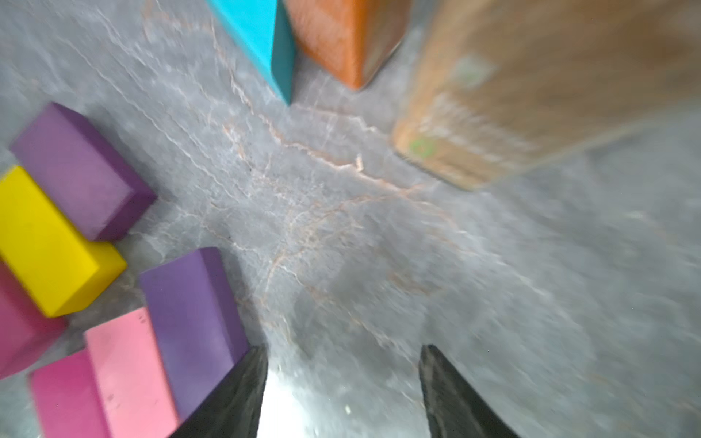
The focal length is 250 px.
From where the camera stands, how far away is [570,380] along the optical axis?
109 mm

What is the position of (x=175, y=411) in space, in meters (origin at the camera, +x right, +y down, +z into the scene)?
(-0.070, 0.076, 0.103)

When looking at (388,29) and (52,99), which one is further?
(52,99)

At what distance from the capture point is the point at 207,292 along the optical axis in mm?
104

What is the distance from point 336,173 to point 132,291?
0.114 meters

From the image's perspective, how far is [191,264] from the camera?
0.344 feet

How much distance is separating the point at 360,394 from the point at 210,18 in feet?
0.619

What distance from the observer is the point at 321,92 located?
0.122 meters

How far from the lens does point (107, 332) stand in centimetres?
10.6

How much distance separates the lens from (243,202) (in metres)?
0.120

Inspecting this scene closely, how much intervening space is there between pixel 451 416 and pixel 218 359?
0.090m

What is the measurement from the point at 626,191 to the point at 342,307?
5.55 inches

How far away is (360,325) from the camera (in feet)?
0.376

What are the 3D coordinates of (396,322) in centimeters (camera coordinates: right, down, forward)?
(2.5, 4.5, 11.4)

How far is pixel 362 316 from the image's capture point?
0.115m

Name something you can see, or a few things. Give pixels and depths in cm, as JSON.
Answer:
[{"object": "purple brick", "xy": [194, 322], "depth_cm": 10.4}]
